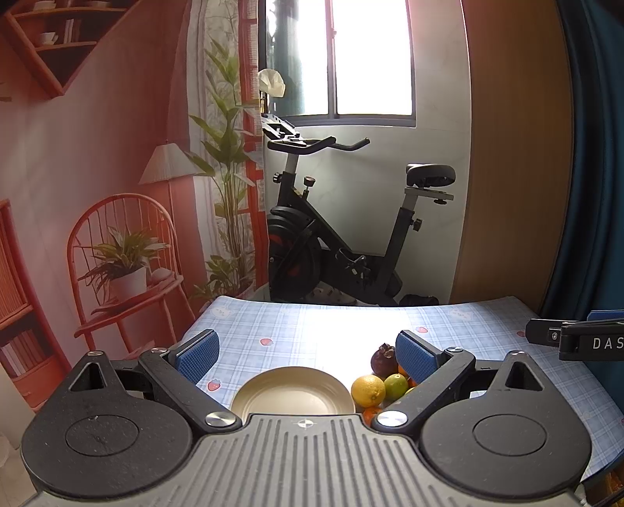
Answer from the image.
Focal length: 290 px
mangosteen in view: true
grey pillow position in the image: no grey pillow visible
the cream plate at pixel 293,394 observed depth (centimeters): 47
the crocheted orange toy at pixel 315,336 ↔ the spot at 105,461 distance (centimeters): not in frame
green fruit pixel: 396,385
